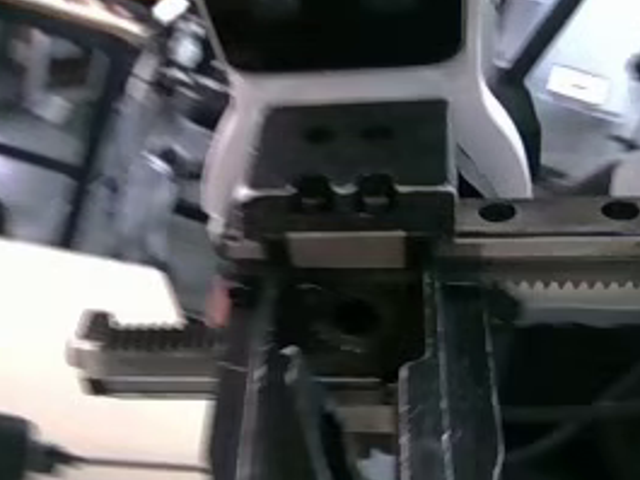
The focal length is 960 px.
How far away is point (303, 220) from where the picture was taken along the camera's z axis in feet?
0.50

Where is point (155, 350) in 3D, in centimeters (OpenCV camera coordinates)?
(-3.1, 2.1, 18.0)

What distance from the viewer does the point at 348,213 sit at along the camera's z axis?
15.4 cm

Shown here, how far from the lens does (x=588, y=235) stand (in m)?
0.16

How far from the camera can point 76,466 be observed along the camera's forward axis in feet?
1.50

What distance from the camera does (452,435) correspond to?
0.13 metres

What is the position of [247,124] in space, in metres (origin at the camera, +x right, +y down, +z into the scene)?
(-0.013, -0.021, 0.173)

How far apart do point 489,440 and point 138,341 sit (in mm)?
77

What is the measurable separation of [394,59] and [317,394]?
5.8 cm

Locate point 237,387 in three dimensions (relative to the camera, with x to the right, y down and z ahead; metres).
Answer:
(-0.013, 0.023, 0.150)

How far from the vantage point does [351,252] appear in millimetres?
157

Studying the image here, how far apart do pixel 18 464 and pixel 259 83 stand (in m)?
0.29

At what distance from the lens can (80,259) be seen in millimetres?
725

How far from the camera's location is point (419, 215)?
0.495ft

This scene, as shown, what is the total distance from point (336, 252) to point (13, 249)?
1.950 feet

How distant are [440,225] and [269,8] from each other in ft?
0.14

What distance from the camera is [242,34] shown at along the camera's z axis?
159 mm

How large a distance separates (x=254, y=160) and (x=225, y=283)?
2.2 cm
